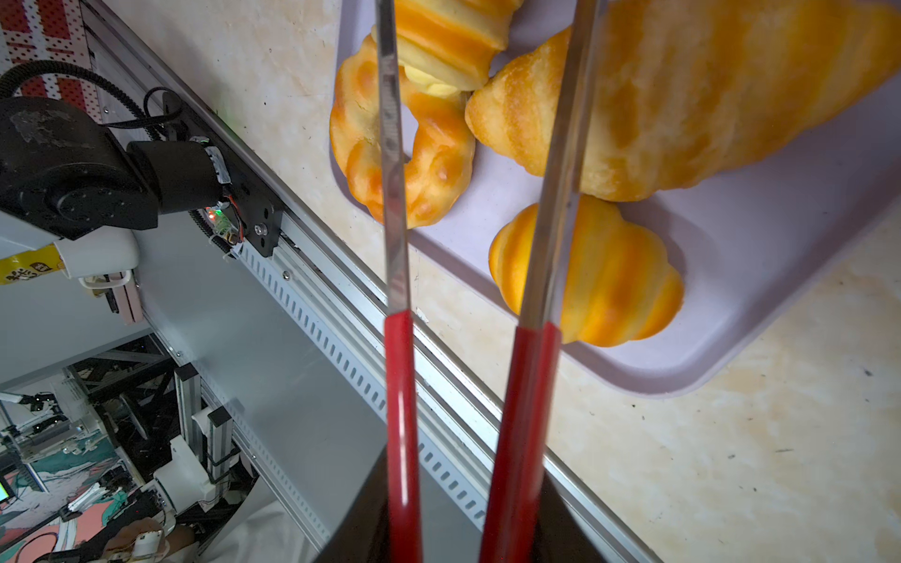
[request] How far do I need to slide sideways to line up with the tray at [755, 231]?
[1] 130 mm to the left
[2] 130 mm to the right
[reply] 2
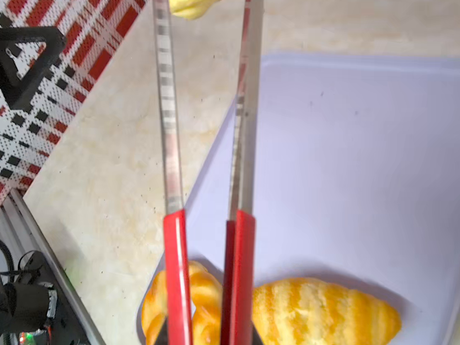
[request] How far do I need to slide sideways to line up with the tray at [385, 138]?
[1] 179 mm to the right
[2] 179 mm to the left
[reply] 1
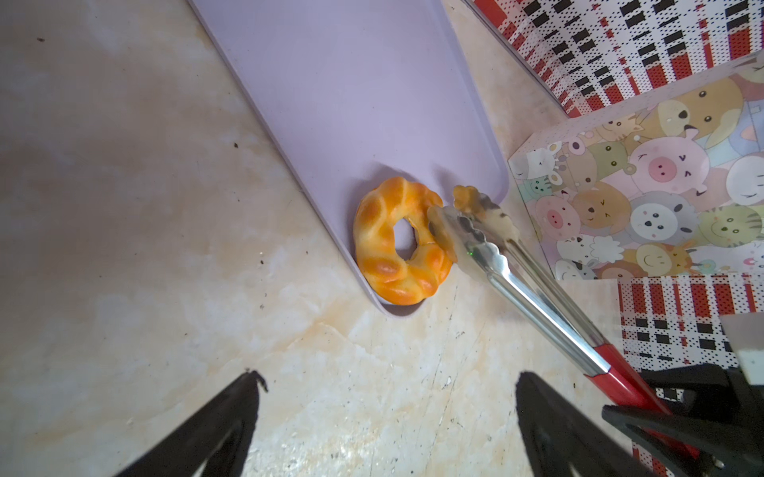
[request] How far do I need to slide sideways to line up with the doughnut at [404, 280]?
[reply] 16 mm to the right
